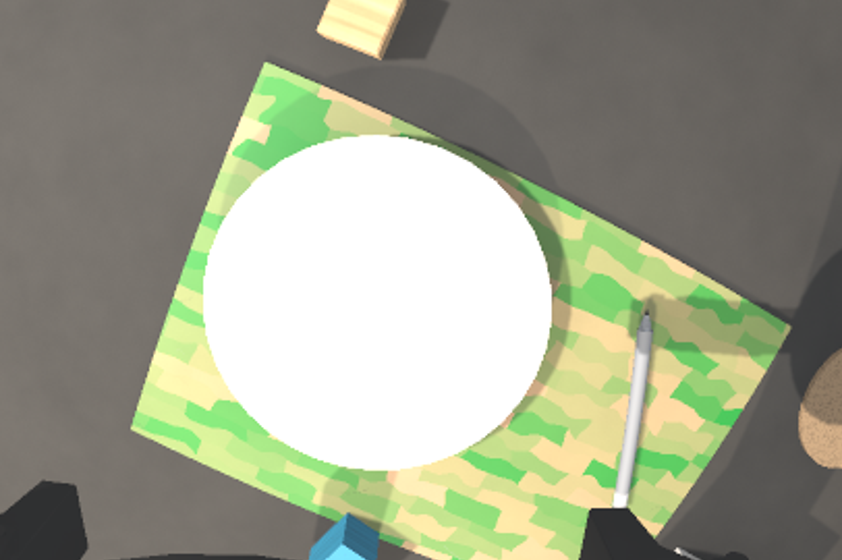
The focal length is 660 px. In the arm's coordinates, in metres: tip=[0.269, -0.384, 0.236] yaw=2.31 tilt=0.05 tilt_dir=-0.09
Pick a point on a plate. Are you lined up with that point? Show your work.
Plate: at (376, 303)
Where the gripper would land: (382, 272)
Gap right in the picture ~ -0.003 m
Gap up in the picture ~ -0.016 m
Picture right, in the arm's axes = (cos(yaw), sin(yaw)) = (cos(2.31), sin(2.31)) = (-0.674, 0.739)
Picture up, in the arm's axes = (-sin(yaw), cos(yaw)) = (-0.739, -0.674)
Move = gap right * picture right + gap up * picture up = -0.003 * (-0.674, 0.739) + (-0.016) * (-0.739, -0.674) = (0.014, 0.009) m
New position = tip + move = (0.269, -0.384) + (0.014, 0.009) = (0.283, -0.375) m
Length of the move = sqrt(0.014**2 + 0.009**2) = 0.017 m
Lined up (within 0.02 m)? 0.017 < 0.02, so yes
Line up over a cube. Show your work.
Cube: at (361, 15)
Where the gripper would land: (382, 272)
Gap right in the picture ~ -0.012 m
Gap up in the picture ~ 0.120 m
Picture right, in the arm's axes = (cos(yaw), sin(yaw)) = (cos(2.31), sin(2.31)) = (-0.674, 0.739)
Picture up, in the arm's axes = (-sin(yaw), cos(yaw)) = (-0.739, -0.674)
Move = gap right * picture right + gap up * picture up = -0.012 * (-0.674, 0.739) + 0.120 * (-0.739, -0.674) = (-0.081, -0.090) m
New position = tip + move = (0.269, -0.384) + (-0.081, -0.090) = (0.188, -0.474) m
Length of the move = sqrt((-0.081)**2 + (-0.090)**2) = 0.121 m
Lined up before moving (within 0.02 m)? 0.121 >= 0.02, so no
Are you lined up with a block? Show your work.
Block: at (347, 546)
Where the gripper would land: (382, 272)
Gap right in the picture ~ -0.013 m
Gap up in the picture ~ -0.146 m
Picture right, in the arm's axes = (cos(yaw), sin(yaw)) = (cos(2.31), sin(2.31)) = (-0.674, 0.739)
Picture up, in the arm's axes = (-sin(yaw), cos(yaw)) = (-0.739, -0.674)
Move = gap right * picture right + gap up * picture up = -0.013 * (-0.674, 0.739) + (-0.146) * (-0.739, -0.674) = (0.117, 0.089) m
New position = tip + move = (0.269, -0.384) + (0.117, 0.089) = (0.386, -0.295) m
Length of the move = sqrt(0.117**2 + 0.089**2) = 0.147 m
Lined up (within 0.02 m)? 0.147 >= 0.02, so no
